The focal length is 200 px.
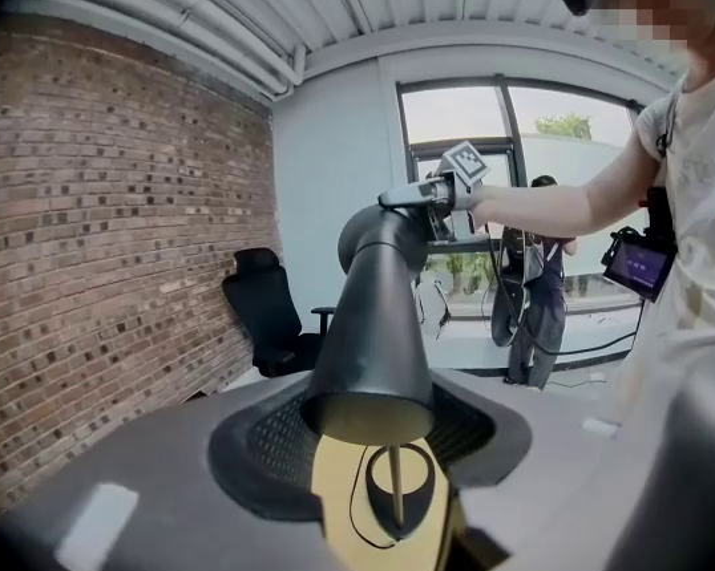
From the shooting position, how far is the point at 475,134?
4.115 ft

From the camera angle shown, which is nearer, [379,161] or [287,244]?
[379,161]

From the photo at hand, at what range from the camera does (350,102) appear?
4.152 feet

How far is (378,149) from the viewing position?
132.4cm

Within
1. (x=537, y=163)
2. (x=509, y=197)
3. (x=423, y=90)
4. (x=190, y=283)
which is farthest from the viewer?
(x=423, y=90)

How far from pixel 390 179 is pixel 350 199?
345mm

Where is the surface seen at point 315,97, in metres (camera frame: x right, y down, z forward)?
(-0.385, -1.632, 1.319)

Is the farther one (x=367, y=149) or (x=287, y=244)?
(x=287, y=244)

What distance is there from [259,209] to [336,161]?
2.410 feet

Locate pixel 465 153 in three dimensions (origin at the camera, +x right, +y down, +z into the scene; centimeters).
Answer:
(17.3, -21.1, 25.7)

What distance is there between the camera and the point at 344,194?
148.8 centimetres

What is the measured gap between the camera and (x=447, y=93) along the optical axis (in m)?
1.213

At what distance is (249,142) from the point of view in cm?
127.7

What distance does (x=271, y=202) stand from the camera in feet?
5.232

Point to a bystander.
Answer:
(528,291)

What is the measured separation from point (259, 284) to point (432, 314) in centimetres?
125.7

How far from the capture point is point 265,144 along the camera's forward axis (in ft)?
4.715

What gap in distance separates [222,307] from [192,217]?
59.7 cm
